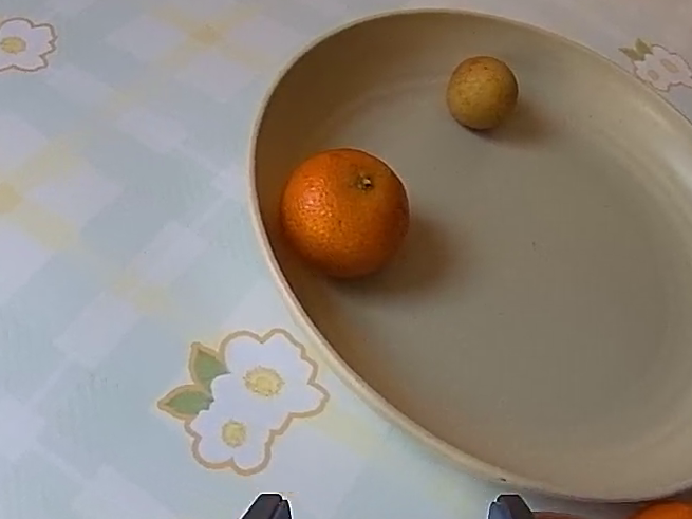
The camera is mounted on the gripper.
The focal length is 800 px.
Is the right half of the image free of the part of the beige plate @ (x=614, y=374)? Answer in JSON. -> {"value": "no"}
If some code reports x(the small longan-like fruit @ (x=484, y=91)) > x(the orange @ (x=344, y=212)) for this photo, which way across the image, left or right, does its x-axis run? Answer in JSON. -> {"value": "right"}
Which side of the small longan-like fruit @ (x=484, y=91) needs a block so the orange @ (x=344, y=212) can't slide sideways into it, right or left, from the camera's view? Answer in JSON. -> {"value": "left"}
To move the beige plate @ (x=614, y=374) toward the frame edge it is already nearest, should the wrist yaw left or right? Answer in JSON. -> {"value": "left"}
